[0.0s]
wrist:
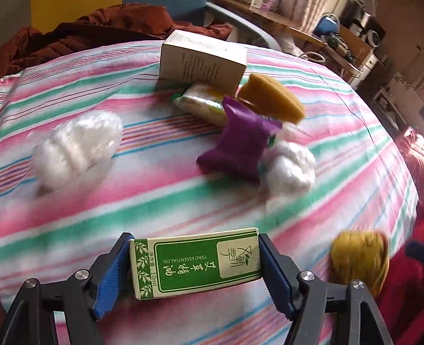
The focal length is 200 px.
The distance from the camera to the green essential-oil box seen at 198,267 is 8.8 cm.
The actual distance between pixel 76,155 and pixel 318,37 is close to 140.2 cm.
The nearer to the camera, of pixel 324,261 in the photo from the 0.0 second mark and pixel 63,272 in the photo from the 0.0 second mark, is pixel 63,272 in the photo from the 0.0 second mark.
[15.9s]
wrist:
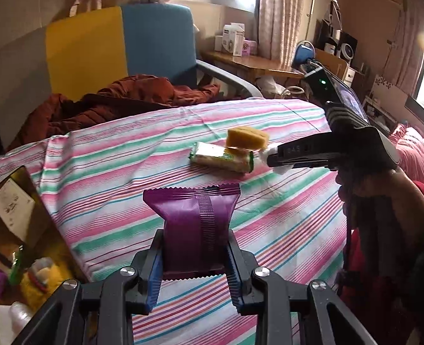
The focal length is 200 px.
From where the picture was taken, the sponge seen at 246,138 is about 32.8 cm away.
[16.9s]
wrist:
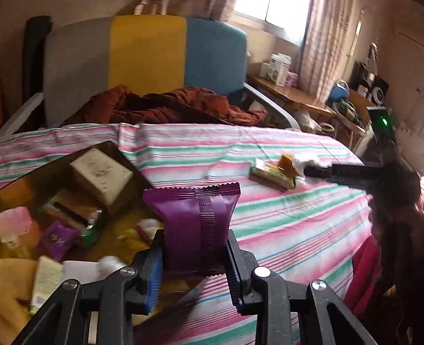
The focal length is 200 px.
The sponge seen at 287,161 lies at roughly 41.7 cm from the camera.
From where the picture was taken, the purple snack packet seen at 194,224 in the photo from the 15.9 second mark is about 10.5 cm away.
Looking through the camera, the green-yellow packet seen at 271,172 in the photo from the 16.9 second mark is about 40.4 cm away.
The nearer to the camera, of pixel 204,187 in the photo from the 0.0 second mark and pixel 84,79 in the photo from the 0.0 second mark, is pixel 204,187 in the photo from the 0.0 second mark.
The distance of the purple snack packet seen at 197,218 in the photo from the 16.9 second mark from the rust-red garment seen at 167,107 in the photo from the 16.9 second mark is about 55.7 cm.
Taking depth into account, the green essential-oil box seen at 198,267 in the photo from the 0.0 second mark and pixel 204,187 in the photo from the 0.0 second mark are 7.4 cm apart.
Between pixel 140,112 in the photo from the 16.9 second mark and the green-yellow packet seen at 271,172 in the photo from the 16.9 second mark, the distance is 41.2 cm.
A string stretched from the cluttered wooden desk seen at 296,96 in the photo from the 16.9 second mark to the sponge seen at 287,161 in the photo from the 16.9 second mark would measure 97.5 cm.
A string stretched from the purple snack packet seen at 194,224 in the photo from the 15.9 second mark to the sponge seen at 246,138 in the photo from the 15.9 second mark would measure 25.0 cm.
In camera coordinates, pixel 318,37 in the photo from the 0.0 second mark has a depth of 88.8 cm.
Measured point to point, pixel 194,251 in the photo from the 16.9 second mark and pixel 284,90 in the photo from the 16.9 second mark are 130.9 cm apart.
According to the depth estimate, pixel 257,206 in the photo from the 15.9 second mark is 27.7 cm from the camera.
